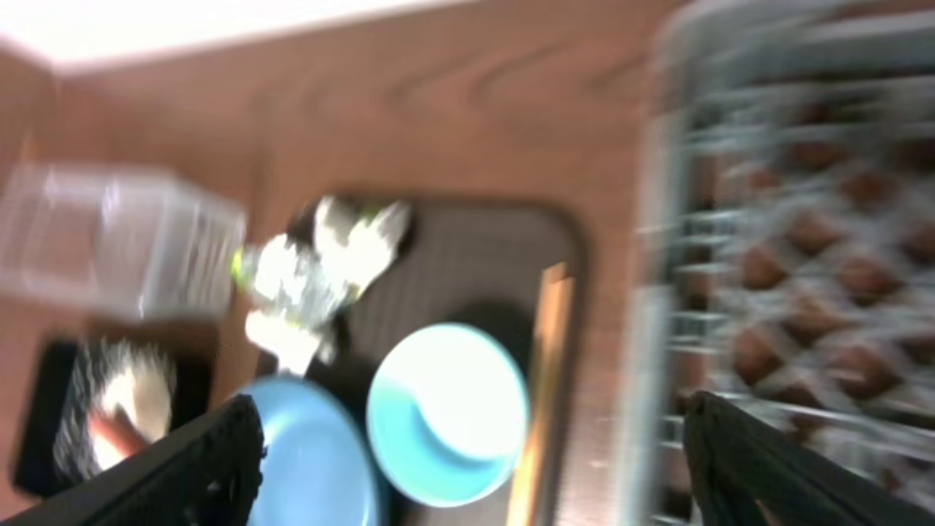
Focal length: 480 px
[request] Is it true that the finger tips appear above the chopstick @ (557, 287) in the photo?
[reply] no
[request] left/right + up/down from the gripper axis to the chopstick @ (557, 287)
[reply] right by 0.069 m; down by 0.094 m
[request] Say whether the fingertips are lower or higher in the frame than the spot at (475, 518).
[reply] higher
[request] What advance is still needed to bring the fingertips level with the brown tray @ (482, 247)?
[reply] 0.292 m
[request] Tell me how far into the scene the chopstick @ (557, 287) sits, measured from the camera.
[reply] 0.356 m
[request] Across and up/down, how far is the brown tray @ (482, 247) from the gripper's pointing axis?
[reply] right by 0.014 m; down by 0.083 m
